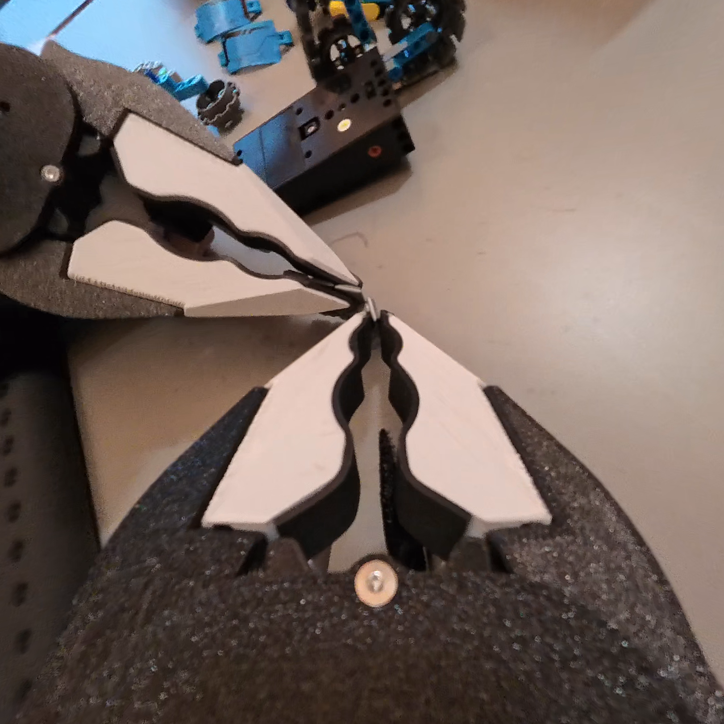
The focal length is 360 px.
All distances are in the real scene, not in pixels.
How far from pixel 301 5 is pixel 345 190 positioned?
0.302 feet

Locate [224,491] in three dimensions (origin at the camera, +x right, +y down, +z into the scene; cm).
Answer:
(-2.6, 2.5, 7.1)

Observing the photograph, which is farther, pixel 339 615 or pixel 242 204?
pixel 242 204

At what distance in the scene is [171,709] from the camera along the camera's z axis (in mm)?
43

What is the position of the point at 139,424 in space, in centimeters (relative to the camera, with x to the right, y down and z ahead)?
(-13.1, 3.7, 22.2)

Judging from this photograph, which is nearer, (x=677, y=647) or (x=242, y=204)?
(x=677, y=647)

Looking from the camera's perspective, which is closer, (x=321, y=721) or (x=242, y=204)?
(x=321, y=721)

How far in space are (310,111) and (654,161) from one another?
0.178 metres

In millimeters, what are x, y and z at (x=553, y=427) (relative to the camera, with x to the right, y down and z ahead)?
(77, 26, 139)

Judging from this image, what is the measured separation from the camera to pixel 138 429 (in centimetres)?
22.1

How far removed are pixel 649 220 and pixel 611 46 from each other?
0.370ft

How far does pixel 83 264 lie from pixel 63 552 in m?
0.154

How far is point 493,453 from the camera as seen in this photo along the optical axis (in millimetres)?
75

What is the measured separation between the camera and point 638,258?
14.6cm

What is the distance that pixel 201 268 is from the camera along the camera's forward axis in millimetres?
137

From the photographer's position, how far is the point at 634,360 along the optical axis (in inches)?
5.33

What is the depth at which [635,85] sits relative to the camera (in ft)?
0.556

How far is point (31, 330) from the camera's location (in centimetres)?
25.8

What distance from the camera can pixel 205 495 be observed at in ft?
0.231

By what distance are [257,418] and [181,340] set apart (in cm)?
17.0

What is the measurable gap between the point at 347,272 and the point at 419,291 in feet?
0.154
